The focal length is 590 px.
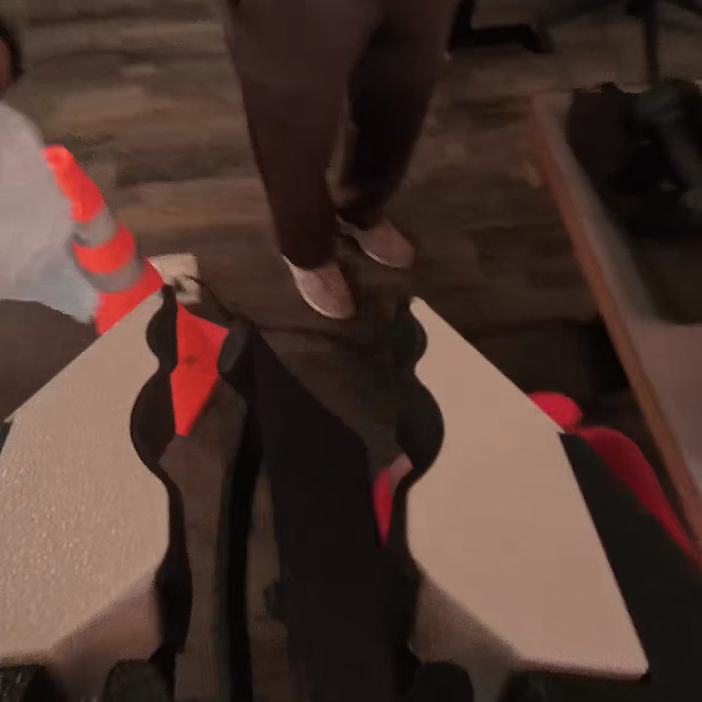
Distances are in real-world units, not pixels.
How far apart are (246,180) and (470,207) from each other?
66.2 cm

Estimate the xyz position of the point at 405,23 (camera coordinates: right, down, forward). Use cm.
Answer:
(8.4, -55.0, 101.5)

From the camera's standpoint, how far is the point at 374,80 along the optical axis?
1133 millimetres

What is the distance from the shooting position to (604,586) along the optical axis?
0.072m

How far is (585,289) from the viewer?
166.6cm

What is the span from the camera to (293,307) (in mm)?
1563

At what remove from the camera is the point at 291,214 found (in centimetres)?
126.8

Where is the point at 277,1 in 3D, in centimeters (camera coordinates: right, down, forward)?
(-11.0, -49.6, 83.5)

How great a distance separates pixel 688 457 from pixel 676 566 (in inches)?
24.95

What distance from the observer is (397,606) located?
0.250ft

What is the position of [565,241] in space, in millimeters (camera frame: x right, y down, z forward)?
(584, -310, 1737)

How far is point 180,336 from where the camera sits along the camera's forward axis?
130.1cm

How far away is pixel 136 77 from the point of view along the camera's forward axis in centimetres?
192.7

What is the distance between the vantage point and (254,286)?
158.2 cm
